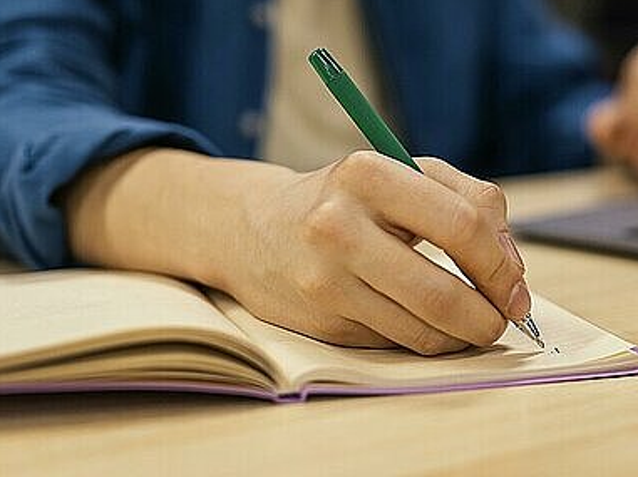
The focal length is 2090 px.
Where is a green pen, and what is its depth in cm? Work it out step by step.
Position in the image: (379, 136)
Endpoints: (315, 52), (543, 347)
Size in pixels = √((543 - 315)² + (347 - 52)²) = 373 px
Actual size ≈ 13.7 cm
Depth = focal length · actual size / size in pixels = 2090 · 13.7 / 373 = 76.8 cm
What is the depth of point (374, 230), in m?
0.73
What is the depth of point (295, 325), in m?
0.75
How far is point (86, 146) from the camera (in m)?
0.87
